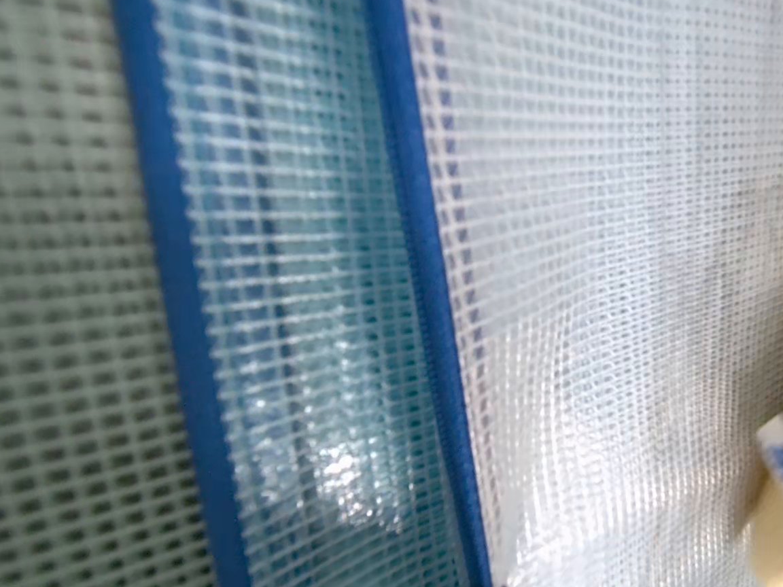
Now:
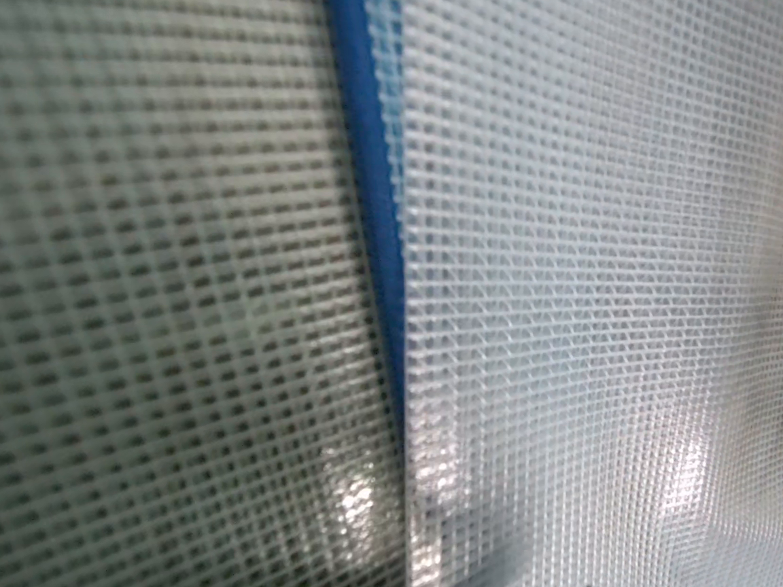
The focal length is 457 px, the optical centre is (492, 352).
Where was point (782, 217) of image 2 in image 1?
[774, 141]
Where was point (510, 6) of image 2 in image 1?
out of view
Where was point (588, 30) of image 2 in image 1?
out of view
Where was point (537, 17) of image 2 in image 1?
out of view
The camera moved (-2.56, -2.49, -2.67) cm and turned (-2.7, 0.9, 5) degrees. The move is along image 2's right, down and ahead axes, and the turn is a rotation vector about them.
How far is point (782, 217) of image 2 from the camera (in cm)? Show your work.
Same point in image 1: (774, 141)
Lens distortion: small, but non-square pixels can throw off triangulation
Depth by eye ≈ 15.1 cm
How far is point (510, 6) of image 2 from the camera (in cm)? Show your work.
Same point in image 1: out of view, so can't triangulate
Depth by eye ≈ 8.5 cm
